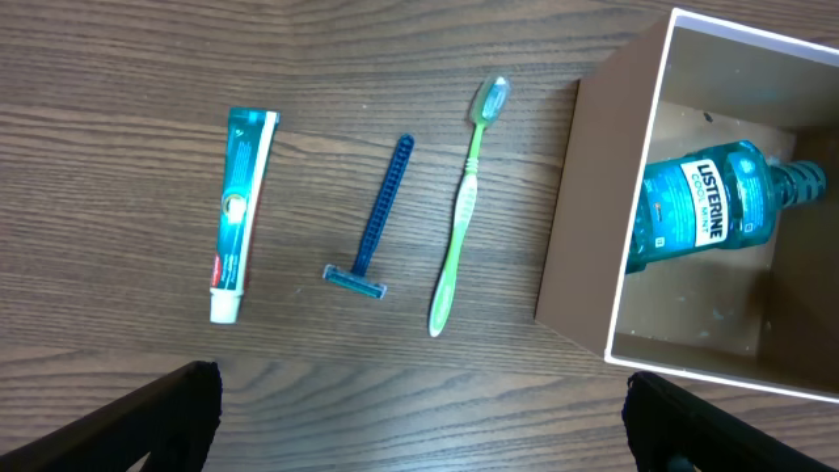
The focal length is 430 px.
In the image, the sideways direction toward the teal bottle for the gripper is right.
Horizontal move in the image needed to bring the toothpaste tube to the teal bottle: right.
In image terms, the vertical direction the teal bottle must move to reach the toothpaste tube is up.
